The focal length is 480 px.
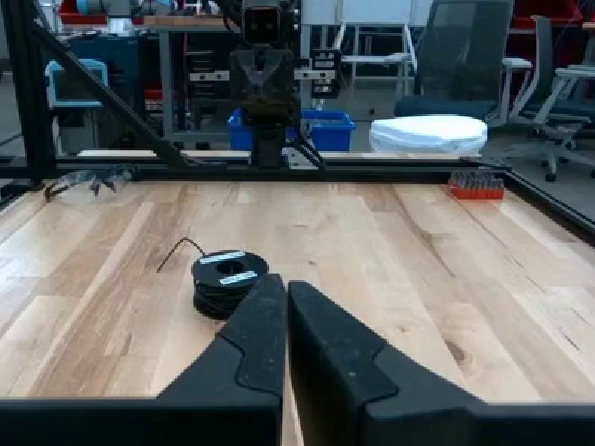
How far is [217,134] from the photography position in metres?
2.640

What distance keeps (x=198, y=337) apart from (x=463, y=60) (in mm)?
3020

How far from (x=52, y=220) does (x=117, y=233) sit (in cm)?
10.1

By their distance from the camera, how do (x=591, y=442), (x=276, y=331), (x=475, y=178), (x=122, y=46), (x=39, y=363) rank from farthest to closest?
(x=122, y=46) → (x=475, y=178) → (x=39, y=363) → (x=276, y=331) → (x=591, y=442)

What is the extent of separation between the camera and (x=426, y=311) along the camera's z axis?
0.435 m

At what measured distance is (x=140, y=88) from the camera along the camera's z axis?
2.448m

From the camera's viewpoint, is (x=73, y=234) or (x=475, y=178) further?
(x=475, y=178)

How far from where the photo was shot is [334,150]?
2.183 metres

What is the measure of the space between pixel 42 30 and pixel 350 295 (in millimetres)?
573

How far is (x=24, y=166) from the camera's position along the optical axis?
710 mm

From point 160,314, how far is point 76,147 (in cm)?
259.4

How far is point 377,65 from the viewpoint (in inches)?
202.72

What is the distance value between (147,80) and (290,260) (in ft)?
7.846

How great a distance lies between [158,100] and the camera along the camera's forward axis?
105.48 inches

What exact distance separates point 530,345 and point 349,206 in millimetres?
310

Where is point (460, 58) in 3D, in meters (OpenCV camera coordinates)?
(0.969, -0.995, 3.005)

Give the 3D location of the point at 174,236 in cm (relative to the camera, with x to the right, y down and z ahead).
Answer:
(-14.7, 1.6, 55.3)

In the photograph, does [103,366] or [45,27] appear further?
[45,27]

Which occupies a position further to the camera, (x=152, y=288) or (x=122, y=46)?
(x=122, y=46)

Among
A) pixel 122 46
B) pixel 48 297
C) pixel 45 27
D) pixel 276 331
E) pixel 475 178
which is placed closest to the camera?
pixel 276 331

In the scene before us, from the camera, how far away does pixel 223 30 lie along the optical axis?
91.92 inches

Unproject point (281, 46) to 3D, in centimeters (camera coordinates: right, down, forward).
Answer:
(-2.1, -20.7, 56.0)

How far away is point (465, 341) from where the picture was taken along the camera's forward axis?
0.398 metres
